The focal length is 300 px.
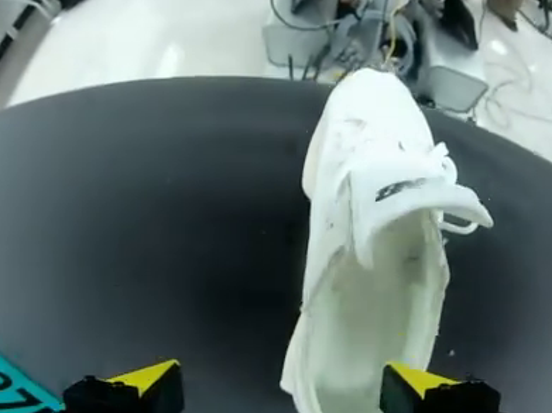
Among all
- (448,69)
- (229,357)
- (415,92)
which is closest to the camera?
(229,357)

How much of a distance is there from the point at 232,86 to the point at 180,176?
0.107 metres

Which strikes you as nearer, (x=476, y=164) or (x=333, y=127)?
(x=333, y=127)

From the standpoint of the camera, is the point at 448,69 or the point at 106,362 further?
the point at 448,69

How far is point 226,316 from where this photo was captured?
0.780 feet

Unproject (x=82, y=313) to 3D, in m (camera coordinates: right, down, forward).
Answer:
(-0.205, 0.104, 0.250)

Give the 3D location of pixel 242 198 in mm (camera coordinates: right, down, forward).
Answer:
(-29, -8, 260)

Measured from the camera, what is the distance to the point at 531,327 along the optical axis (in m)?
0.204

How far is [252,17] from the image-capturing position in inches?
53.29

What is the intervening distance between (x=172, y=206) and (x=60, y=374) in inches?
9.64

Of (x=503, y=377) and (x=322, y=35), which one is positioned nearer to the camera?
(x=503, y=377)

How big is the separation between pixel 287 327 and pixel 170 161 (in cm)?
18.9

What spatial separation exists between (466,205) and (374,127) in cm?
10.6

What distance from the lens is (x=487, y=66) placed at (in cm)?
113.1

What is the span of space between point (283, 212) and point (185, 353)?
15.3 centimetres

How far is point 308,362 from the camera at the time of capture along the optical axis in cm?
14.0

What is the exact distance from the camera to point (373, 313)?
0.482 ft

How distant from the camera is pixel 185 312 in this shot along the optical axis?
242 millimetres

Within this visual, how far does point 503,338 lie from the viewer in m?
0.206

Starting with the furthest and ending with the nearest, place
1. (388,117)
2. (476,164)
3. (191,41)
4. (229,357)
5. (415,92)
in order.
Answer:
1. (191,41)
2. (415,92)
3. (476,164)
4. (229,357)
5. (388,117)

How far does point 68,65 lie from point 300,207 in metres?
2.072

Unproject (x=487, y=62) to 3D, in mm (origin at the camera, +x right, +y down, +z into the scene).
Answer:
(1077, -812, 1139)

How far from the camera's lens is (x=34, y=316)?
255 mm
